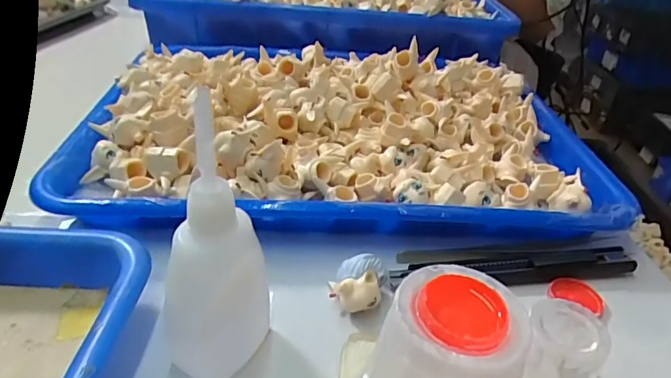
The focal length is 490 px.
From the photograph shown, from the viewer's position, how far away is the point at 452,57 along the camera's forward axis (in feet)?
1.508

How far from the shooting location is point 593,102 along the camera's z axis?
7.574 ft

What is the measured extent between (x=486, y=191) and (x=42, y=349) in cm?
23.0

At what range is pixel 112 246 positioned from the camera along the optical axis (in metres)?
0.220

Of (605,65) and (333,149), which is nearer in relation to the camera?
(333,149)

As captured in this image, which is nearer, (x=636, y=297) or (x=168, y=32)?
(x=636, y=297)

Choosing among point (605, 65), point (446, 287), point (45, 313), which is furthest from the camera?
point (605, 65)

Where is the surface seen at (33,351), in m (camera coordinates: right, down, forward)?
(-0.122, 0.066, 0.198)

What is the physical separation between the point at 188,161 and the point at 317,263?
89mm

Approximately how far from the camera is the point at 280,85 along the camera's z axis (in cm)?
34.7

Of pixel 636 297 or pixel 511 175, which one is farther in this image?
pixel 511 175

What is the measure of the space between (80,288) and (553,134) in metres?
0.318

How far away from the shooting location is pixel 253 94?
1.069 feet

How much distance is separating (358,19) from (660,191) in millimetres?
1725

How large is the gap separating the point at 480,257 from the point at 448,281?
119 millimetres

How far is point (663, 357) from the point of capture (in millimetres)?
225

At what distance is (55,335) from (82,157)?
12.3 centimetres

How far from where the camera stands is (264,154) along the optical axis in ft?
0.886

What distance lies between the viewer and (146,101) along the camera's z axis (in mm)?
305

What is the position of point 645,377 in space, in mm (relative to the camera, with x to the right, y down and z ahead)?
(135, 82, 214)

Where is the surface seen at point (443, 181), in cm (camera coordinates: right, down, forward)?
(6.4, -0.4, 28.8)

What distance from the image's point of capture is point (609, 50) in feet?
6.974

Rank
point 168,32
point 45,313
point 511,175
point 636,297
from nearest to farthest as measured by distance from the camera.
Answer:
1. point 45,313
2. point 636,297
3. point 511,175
4. point 168,32
